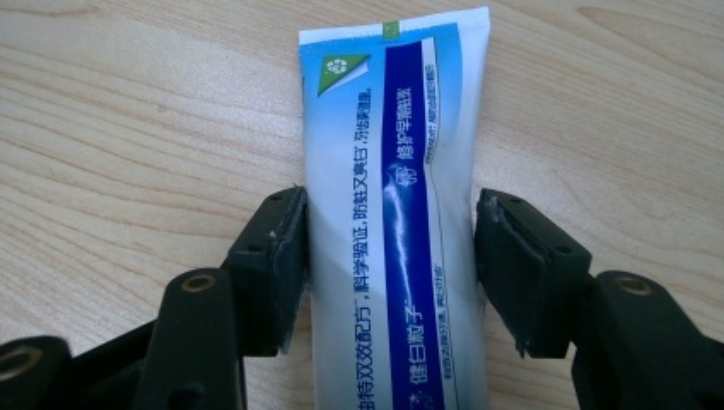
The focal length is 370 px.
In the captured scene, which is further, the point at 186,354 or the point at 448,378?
the point at 448,378

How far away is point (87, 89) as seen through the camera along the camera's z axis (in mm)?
117

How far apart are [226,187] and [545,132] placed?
10.3cm

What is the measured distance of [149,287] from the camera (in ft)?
0.346

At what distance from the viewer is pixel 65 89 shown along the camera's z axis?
0.117m

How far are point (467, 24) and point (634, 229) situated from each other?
0.082 meters

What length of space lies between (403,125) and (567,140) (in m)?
0.063

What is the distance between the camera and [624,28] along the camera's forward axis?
0.130 metres

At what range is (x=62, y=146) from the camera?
0.113m

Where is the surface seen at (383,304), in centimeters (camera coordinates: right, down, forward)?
(0.5, 2.1, 7.9)

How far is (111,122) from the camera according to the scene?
0.115 meters

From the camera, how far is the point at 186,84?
4.68 inches

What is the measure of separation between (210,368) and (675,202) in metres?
0.140

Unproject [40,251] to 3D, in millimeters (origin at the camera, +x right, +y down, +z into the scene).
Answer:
(-93, 13, 106)

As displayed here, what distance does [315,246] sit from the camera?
3.23 inches

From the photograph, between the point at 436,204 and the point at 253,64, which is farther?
the point at 253,64

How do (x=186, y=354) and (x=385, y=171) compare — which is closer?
(x=186, y=354)
